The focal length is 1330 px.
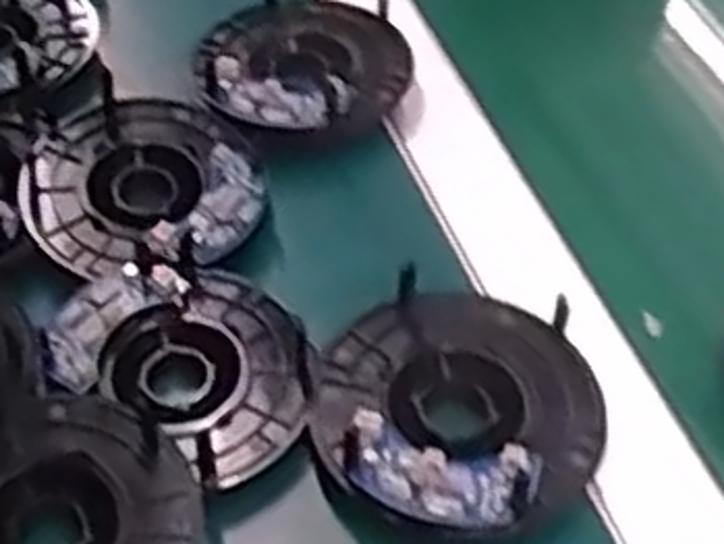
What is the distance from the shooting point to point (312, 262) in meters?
0.574

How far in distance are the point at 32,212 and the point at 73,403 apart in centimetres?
10.5

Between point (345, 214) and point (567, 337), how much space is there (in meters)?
0.130

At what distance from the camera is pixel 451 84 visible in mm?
621

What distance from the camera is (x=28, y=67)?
0.607m

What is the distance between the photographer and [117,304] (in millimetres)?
507

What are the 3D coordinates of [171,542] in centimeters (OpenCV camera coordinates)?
(-6.5, 9.2, 45.1)

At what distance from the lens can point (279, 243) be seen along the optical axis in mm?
566

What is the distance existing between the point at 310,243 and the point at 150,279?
87 mm

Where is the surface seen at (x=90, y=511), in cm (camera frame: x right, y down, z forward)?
(-9.6, 8.5, 46.4)

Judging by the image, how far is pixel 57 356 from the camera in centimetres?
49.1

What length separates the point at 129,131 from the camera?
57.9cm

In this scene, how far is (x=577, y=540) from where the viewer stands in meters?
0.461

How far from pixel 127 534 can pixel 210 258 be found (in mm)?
131

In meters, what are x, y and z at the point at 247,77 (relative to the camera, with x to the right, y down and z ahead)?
(-0.053, -0.089, 0.607)

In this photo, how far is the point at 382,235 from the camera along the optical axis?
590 mm

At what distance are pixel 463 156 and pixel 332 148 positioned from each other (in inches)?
2.36
